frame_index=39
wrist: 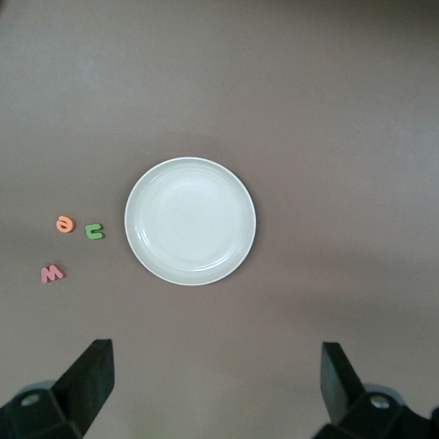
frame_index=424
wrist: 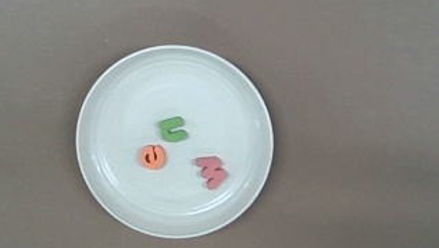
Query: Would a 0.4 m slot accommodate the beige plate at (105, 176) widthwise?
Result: Yes.
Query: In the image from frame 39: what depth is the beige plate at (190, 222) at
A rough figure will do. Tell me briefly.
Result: I'd estimate 0.55 m.
